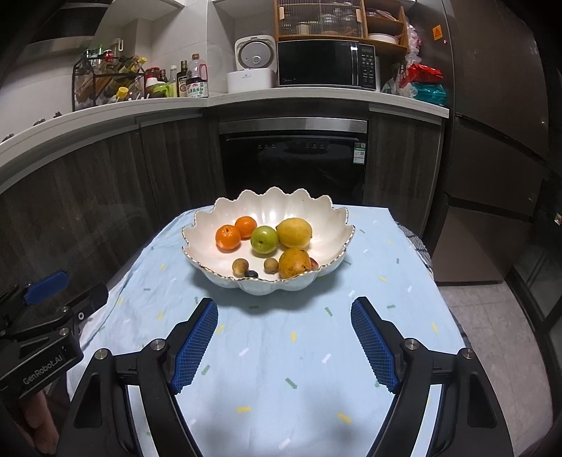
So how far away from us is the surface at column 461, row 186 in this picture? 0.630 m
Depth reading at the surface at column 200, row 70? 0.675 m
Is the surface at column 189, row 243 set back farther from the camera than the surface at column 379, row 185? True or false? false
